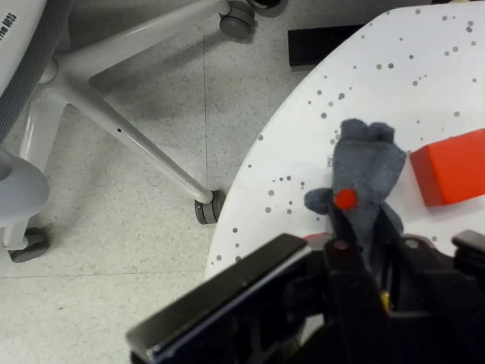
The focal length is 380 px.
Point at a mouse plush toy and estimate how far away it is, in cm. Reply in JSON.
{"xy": [365, 161], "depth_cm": 16.2}
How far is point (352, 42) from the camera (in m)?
0.208
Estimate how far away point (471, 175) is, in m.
0.170
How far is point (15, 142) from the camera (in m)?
0.716
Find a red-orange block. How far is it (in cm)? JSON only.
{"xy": [463, 168], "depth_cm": 17.1}
